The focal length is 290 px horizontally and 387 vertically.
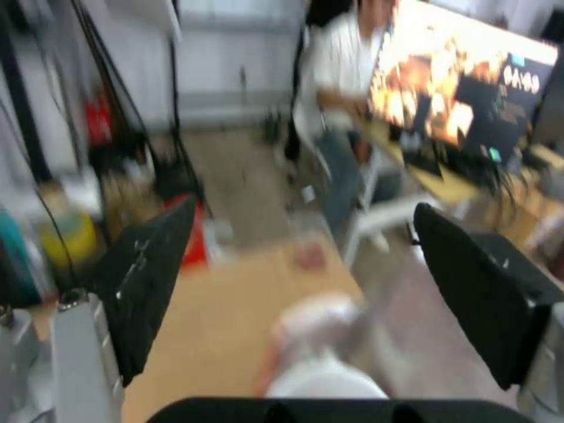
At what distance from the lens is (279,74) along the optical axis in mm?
3045

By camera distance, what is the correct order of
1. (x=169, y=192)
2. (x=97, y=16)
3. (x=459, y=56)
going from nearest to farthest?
(x=459, y=56) → (x=169, y=192) → (x=97, y=16)

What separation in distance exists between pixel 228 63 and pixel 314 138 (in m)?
1.328

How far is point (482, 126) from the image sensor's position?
115.0 centimetres

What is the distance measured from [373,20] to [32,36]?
1.768 m

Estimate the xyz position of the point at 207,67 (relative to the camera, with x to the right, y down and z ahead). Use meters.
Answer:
(-0.700, -1.029, 2.710)

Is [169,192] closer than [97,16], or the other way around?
[169,192]

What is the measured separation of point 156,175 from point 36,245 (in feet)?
3.653

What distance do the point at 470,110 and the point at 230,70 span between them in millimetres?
2218

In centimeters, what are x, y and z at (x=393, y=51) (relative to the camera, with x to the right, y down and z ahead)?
(45.2, -48.4, 114.6)

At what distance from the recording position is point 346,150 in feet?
5.618

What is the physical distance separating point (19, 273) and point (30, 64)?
85.7 cm

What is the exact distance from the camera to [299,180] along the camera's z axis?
2488 millimetres

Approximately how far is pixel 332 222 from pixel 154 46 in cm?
189.9

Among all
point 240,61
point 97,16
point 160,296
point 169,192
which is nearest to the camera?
point 160,296

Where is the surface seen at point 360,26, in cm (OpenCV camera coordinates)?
(49.4, -86.9, 178.5)

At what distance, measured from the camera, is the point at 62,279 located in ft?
2.599

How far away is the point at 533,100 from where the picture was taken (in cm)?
106.8

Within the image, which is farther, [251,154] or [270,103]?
[270,103]

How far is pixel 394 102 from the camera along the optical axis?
1.221 meters

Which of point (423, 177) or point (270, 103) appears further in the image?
point (270, 103)

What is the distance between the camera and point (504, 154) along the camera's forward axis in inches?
45.57

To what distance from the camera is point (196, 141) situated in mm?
2593
